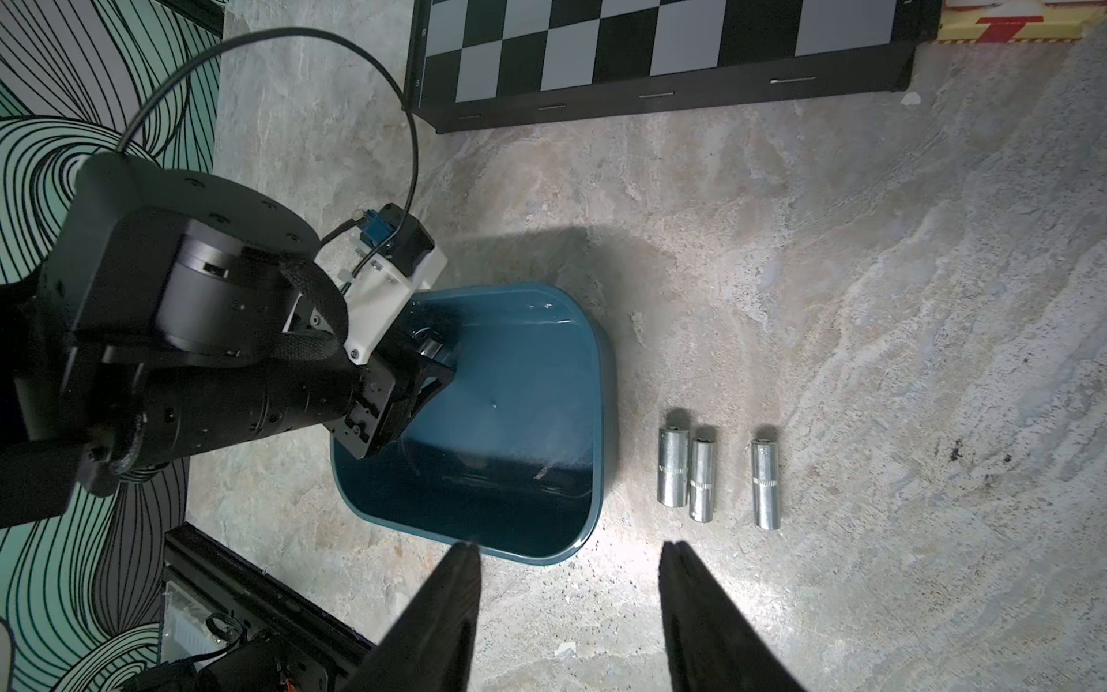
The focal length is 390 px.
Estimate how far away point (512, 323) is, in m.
0.31
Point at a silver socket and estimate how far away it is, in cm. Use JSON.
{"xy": [670, 438], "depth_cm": 24.9}
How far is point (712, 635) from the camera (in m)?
0.07
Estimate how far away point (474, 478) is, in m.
0.33
